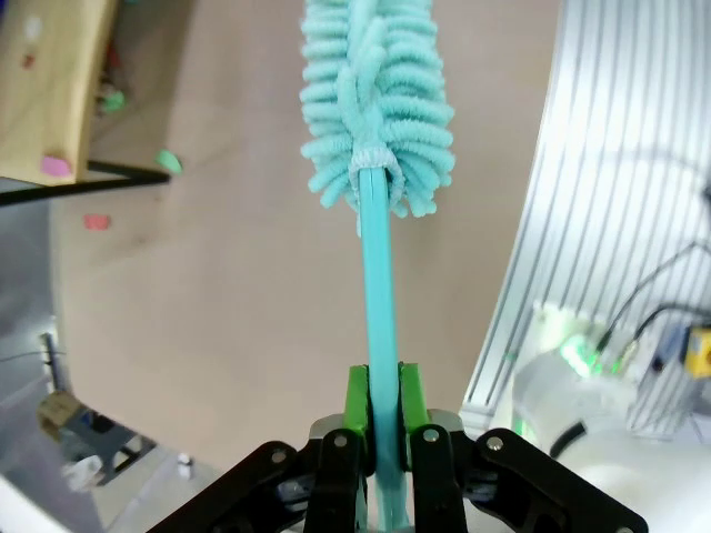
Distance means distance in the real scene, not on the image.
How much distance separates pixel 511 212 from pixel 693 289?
1.370ft

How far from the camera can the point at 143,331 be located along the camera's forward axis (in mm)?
492

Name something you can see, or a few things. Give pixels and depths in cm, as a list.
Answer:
- duster handle (378, 289): 13.1 cm

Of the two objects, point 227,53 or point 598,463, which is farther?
point 227,53

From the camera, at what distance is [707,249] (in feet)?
1.58

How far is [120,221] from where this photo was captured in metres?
0.46

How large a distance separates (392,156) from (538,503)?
115mm

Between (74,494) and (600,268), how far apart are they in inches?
127.81

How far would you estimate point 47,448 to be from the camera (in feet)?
6.45

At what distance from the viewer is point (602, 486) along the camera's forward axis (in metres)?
0.32

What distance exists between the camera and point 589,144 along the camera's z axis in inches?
19.17

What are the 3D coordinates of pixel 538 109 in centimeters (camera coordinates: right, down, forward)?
(18.3, -16.8, 36.2)

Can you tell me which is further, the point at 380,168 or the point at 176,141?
the point at 176,141

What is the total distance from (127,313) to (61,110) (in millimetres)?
307

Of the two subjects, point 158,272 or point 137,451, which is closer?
point 158,272

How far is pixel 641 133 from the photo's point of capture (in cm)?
46.8

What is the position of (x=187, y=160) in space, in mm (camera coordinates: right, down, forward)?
(-199, -131, 426)

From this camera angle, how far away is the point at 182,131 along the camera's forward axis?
0.42 m
